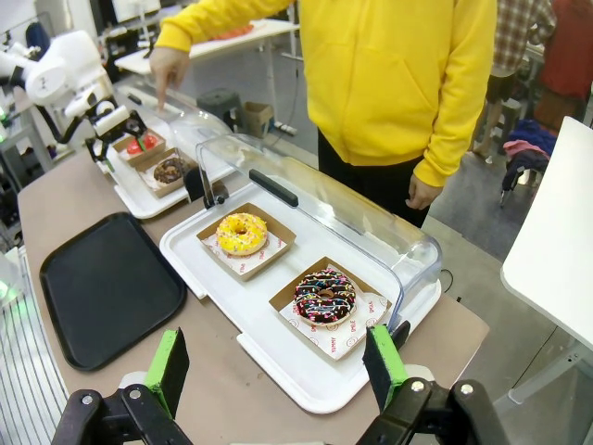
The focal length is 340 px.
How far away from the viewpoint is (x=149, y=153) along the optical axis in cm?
85.3

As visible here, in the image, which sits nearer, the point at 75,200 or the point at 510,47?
the point at 75,200

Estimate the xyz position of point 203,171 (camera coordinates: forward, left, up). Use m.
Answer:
(0.637, 0.184, 0.114)

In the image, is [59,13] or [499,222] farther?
[59,13]

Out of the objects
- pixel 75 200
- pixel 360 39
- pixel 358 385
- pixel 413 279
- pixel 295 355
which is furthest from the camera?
pixel 75 200

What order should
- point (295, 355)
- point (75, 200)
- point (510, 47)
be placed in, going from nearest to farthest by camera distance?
point (295, 355), point (75, 200), point (510, 47)

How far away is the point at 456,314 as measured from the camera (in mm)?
494

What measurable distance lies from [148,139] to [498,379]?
1.527 meters

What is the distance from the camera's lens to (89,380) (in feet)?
1.420

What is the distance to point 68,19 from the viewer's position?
10.110ft

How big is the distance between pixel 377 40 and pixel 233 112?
2.381 m

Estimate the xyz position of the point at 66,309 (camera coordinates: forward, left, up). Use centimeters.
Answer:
(53.3, 45.1, -15.6)

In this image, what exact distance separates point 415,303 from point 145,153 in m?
0.770

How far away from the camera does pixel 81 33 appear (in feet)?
1.681

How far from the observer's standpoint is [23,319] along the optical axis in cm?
54.4

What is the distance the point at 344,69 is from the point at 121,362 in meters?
0.687

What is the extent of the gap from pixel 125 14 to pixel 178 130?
4304mm

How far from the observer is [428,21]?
0.486 m

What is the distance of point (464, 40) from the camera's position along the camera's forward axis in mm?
491

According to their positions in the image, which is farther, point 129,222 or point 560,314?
point 129,222

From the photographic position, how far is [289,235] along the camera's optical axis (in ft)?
1.984

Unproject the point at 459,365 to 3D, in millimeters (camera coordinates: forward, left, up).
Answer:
(432, -242, -204)

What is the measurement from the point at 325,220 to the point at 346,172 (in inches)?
22.33
